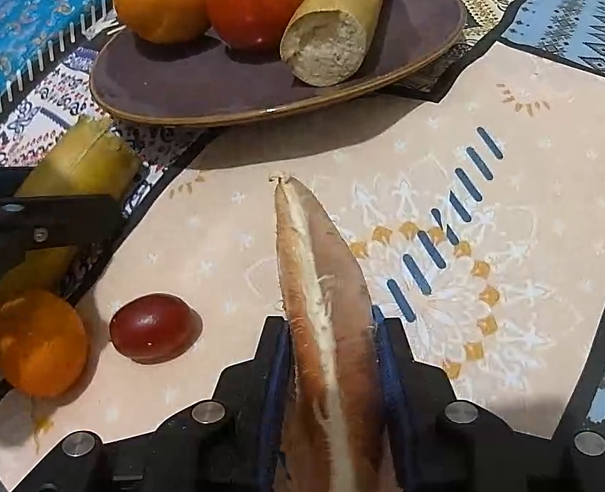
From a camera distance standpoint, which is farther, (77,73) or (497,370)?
(77,73)

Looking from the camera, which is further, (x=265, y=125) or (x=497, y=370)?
(x=265, y=125)

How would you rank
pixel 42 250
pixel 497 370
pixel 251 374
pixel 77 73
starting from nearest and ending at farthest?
pixel 251 374 < pixel 497 370 < pixel 42 250 < pixel 77 73

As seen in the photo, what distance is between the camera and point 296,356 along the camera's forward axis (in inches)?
4.06

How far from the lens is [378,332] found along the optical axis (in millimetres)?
109

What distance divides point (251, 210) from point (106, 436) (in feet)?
0.310

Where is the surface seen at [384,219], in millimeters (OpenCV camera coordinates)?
(27, -9, 143)

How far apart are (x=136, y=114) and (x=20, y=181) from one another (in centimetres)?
6.1

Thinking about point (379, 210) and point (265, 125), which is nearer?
point (379, 210)

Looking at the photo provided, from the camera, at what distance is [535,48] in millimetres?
183

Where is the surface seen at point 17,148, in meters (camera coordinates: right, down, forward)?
(-0.170, -0.055, 0.209)

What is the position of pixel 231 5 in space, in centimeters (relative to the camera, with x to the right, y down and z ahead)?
(-3.4, -10.9, 17.2)

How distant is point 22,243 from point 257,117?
88mm

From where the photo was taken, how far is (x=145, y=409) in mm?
124

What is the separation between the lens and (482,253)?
132 millimetres

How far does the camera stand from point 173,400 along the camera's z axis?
0.408ft

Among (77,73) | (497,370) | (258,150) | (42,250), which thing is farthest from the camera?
(77,73)

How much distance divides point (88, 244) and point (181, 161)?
2.08 inches

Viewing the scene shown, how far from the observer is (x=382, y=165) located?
0.152 meters

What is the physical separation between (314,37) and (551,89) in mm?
106

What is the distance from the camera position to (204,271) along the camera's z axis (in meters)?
0.145

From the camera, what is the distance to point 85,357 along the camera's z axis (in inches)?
5.15

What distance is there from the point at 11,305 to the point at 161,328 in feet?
0.188
